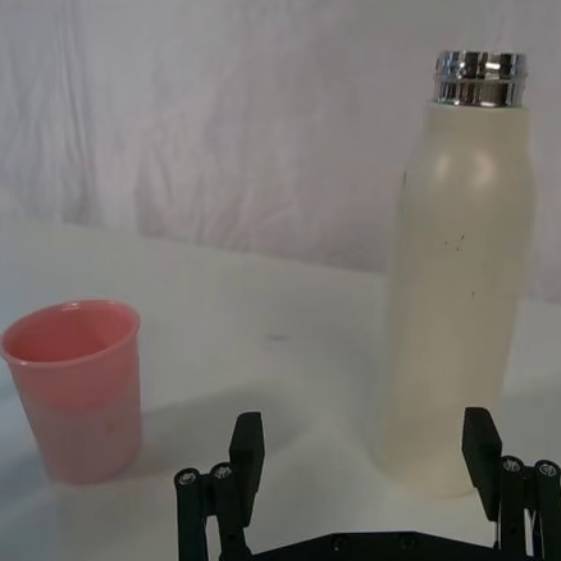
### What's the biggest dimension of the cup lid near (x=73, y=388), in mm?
Approx. 99 mm.

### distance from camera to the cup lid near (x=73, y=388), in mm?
Approx. 244 mm.

